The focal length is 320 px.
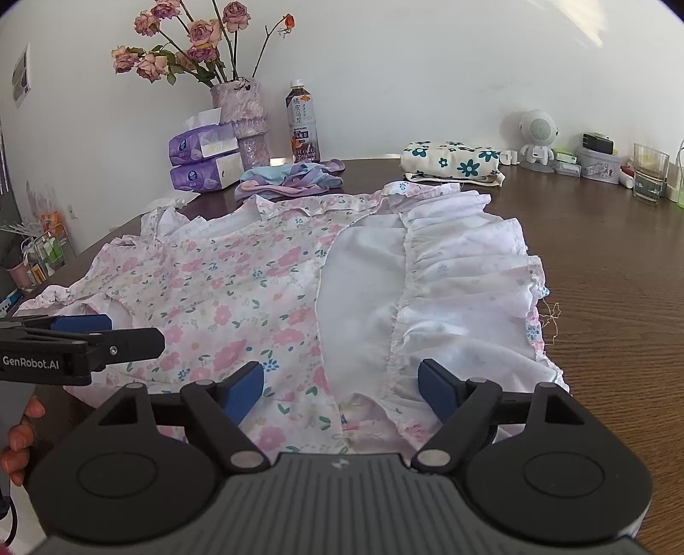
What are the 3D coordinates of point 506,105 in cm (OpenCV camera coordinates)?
(36.4, -40.4, 54.9)

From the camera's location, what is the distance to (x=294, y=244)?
0.30 m

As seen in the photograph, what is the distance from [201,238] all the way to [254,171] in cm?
19.6

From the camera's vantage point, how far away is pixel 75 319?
0.14 metres

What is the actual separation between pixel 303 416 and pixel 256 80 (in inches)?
29.77

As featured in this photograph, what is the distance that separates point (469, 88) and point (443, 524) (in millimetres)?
750

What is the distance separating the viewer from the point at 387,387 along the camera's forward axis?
0.510 ft

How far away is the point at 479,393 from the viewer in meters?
0.08

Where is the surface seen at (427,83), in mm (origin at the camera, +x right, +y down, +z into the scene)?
(190, -452, 579)

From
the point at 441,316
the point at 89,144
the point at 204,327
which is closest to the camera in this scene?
the point at 441,316

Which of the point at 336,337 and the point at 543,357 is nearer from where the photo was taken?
the point at 543,357

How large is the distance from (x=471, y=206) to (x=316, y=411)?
0.923 ft

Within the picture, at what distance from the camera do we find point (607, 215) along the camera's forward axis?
1.082ft

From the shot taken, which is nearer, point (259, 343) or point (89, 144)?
point (259, 343)

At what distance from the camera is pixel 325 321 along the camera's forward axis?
0.681 ft

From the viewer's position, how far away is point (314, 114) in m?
0.66

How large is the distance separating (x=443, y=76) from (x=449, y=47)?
0.07 meters

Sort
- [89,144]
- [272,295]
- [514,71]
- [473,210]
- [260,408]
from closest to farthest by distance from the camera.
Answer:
1. [260,408]
2. [272,295]
3. [473,210]
4. [514,71]
5. [89,144]

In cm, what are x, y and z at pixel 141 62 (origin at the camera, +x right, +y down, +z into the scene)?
(-43.0, -48.8, 45.3)

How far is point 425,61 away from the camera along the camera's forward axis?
55.0 cm

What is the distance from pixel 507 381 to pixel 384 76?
692 millimetres

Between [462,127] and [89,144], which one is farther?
[89,144]

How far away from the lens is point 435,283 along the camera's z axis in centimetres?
21.2
